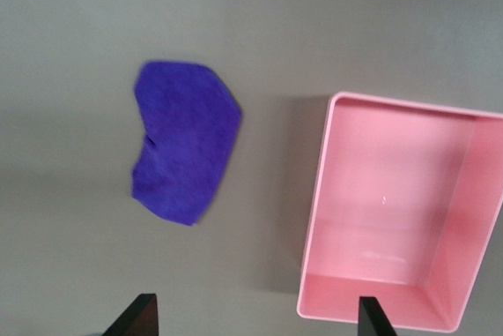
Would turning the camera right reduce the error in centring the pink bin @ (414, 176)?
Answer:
yes
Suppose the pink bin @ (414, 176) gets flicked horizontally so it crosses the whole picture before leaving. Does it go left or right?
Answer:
left
